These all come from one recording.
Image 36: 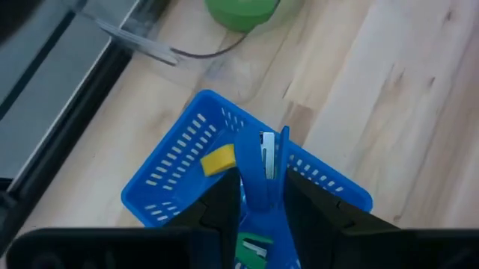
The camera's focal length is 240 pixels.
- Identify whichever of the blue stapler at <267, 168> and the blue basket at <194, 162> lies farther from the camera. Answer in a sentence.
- For the blue stapler at <267, 168> versus the blue basket at <194, 162>, the deeper object is the blue basket.
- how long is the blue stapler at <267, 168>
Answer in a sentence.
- Tip to tip, the blue stapler at <267, 168> measures about 3.8 cm.
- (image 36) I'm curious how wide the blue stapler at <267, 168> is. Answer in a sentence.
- The estimated width of the blue stapler at <267, 168> is 2.0 cm.
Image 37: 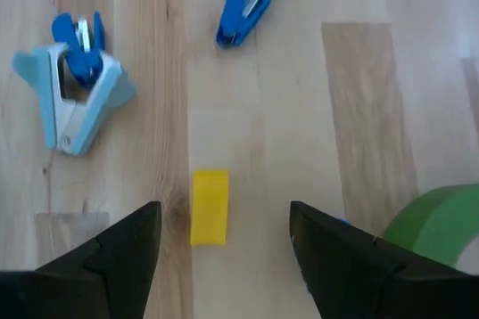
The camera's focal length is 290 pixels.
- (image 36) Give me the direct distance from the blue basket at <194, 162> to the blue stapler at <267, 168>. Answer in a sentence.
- As the crow flies, the blue basket at <194, 162> to the blue stapler at <267, 168> is 14.0 cm.
